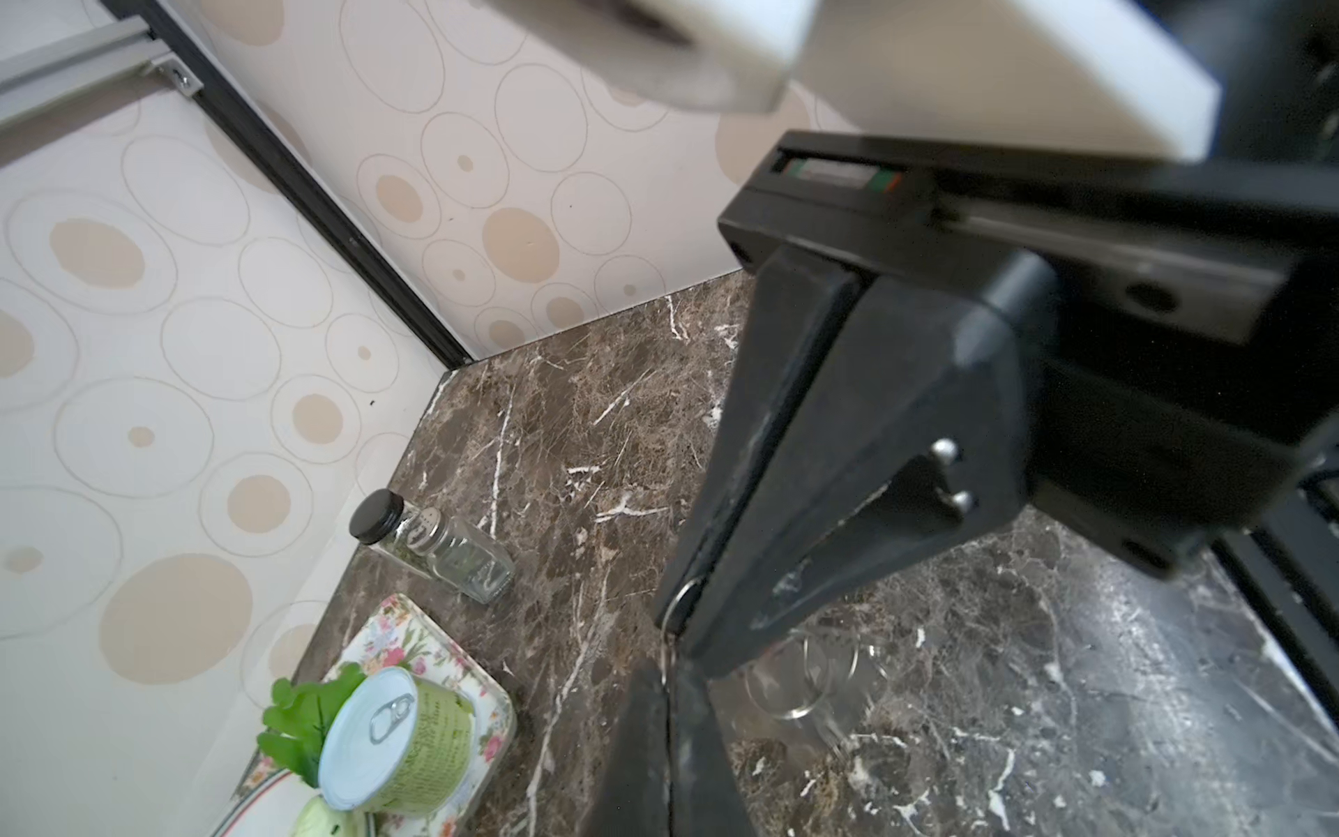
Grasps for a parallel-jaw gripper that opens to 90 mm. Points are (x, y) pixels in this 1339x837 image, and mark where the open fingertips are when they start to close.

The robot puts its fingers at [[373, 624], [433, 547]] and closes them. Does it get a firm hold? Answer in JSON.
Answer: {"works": false, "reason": "finger_hits_object"}

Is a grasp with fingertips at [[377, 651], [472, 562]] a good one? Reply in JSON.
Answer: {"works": false, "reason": "misses"}

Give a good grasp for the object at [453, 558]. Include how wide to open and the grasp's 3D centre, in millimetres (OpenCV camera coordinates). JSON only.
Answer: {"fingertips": [[368, 576], [457, 498]], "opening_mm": 88, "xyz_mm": [-206, 91, 385]}

